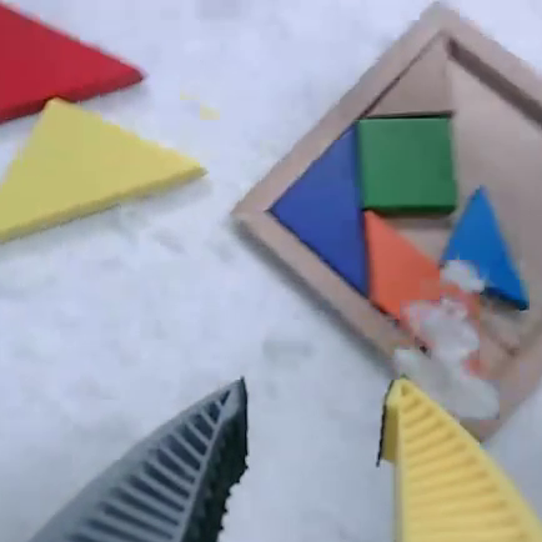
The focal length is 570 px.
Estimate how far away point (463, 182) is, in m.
0.19
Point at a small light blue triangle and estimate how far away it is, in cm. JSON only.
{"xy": [486, 244], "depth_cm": 18.9}
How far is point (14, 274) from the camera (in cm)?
19.5
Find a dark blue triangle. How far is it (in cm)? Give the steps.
Pixel: (329, 212)
Edge pixels: (273, 216), (361, 209)
Size in the image = sqrt((361 - 273)^2 + (216 - 209)^2) = 88 px
Real size: about 3.0 cm
Distance from the camera = focal length * real size / size in the image = 570 * 3.0 / 88 = 19.4 cm
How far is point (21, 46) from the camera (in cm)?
19.7
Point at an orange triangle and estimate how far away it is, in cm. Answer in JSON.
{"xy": [399, 274], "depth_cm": 18.5}
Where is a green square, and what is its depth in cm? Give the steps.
Pixel: (405, 164)
Edge pixels: (405, 116), (409, 213)
Size in the image = sqrt((409 - 405)^2 + (213 - 116)^2) = 97 px
Real size: about 3.3 cm
Distance from the camera = focal length * real size / size in the image = 570 * 3.3 / 97 = 19.4 cm
